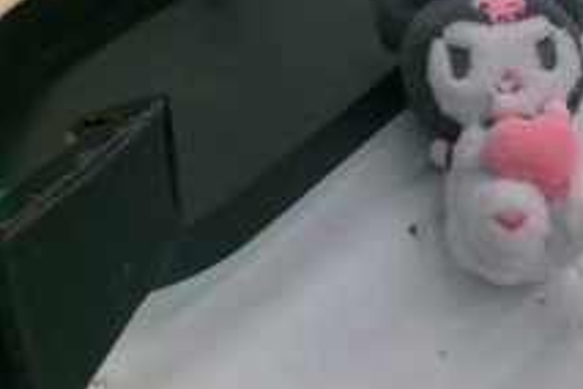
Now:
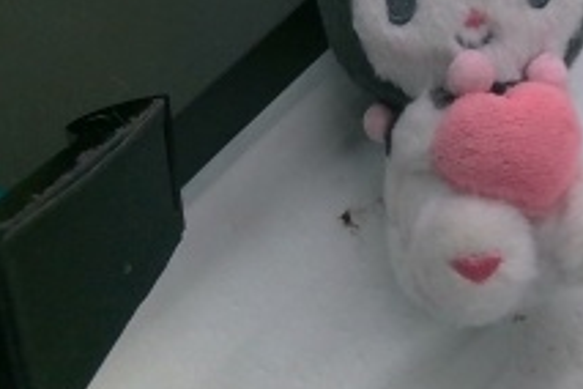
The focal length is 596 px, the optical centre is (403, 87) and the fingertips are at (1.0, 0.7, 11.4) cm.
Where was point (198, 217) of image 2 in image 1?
[304, 228]
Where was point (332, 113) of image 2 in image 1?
[402, 158]
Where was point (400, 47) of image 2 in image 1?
[459, 92]
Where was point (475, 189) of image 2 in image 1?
[509, 174]
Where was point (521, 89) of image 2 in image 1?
[538, 117]
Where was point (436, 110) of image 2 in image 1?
[483, 130]
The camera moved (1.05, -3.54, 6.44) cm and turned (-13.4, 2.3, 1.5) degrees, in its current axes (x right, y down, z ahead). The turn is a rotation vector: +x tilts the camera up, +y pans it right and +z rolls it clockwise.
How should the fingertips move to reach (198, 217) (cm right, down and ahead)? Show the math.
In image 1: (304, 228)
Lens distortion: small
Without the rotation = (304, 228) rotated by (13.4, -2.3, -1.5) degrees = (284, 89)
Disparity in y = 89 - 217 = -128 px
Pixels from centre = 89 - 87 = 2 px
Depth = (focal length * move down - pixels from centre * move ahead) / disparity = (596 * (-3.54) - 2 * 6.44) / (-128) = (-2109.84 - 12.88) / (-128) = -2122.72 / (-128) = 16.6 cm
Right of the camera = (x - centre x) * depth / focal length = (198 - 403) * 16.6 / 596 = -5.7 cm
Down from the camera = (y - centre y) * depth / focal length = (217 - 87) * 16.6 / 596 = 3.6 cm
From the fingertips = (right, down, depth) - fingertips = (-5.7, 3.6, 16.6) - (1.0, 0.7, 11.4) = (-6.7, 2.9, 5.2) cm
If I closed now, would that point be between the fingertips? no
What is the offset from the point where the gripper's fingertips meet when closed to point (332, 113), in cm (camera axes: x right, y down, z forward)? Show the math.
In image 1: (402, 158)
Lens distortion: small
Without the rotation = (402, 158) rotated by (13.4, -2.3, -1.5) degrees = (378, 18)
Disparity in y = 18 - 113 = -95 px
Pixels from centre = 18 - 87 = -69 px
Depth = (focal length * move down - pixels from centre * move ahead) / disparity = (596 * (-3.54) - (-69) * 6.44) / (-95) = (-2109.84 - (-444.36)) / (-95) = -1665.48 / (-95) = 17.5 cm
Right of the camera = (x - centre x) * depth / focal length = (332 - 403) * 17.5 / 596 = -2.1 cm
Down from the camera = (y - centre y) * depth / focal length = (113 - 87) * 17.5 / 596 = 0.8 cm
From the fingertips = (right, down, depth) - fingertips = (-2.1, 0.8, 17.5) - (1.0, 0.7, 11.4) = (-3.1, 0.1, 6.1) cm
If I closed now, would that point be between the fingertips? no
